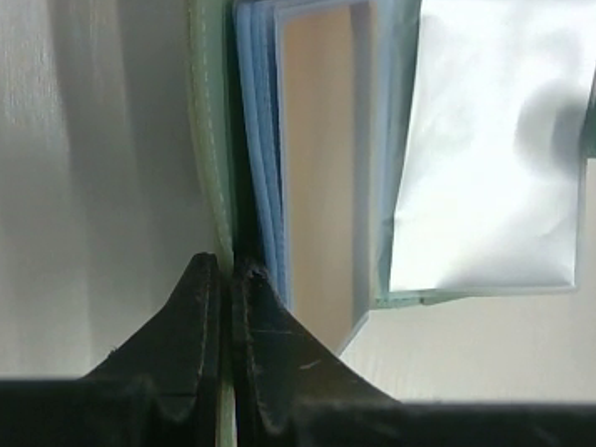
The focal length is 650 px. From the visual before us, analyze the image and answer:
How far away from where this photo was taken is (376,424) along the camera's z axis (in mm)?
34

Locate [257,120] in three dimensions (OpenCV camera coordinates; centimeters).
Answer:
(-0.8, -1.9, 12.2)

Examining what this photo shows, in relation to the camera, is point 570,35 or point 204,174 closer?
point 204,174

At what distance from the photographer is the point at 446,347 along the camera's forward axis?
248 mm

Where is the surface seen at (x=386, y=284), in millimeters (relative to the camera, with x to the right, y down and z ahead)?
(25, 17, 191)

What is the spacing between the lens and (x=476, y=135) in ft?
0.604

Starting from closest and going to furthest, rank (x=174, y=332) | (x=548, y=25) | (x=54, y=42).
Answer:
(x=174, y=332) < (x=54, y=42) < (x=548, y=25)

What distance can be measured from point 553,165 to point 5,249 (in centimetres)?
15.0

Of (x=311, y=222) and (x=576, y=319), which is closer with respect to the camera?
(x=311, y=222)

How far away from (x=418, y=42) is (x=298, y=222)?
63 mm

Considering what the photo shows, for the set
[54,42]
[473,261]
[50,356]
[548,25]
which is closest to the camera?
[54,42]

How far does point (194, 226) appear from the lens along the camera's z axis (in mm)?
163

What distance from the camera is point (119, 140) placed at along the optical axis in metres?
0.143

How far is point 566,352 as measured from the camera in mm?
304

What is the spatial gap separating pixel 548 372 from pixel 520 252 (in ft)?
0.406

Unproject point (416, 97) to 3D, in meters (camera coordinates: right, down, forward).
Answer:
(0.031, -0.033, 0.174)

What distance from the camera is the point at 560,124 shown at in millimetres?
190

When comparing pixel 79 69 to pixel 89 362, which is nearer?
pixel 79 69

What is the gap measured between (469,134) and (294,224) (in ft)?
0.229

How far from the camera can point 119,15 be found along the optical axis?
0.436ft

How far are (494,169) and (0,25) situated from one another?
13.5cm

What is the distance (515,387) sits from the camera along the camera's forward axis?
0.288m

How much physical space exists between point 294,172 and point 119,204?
0.141ft
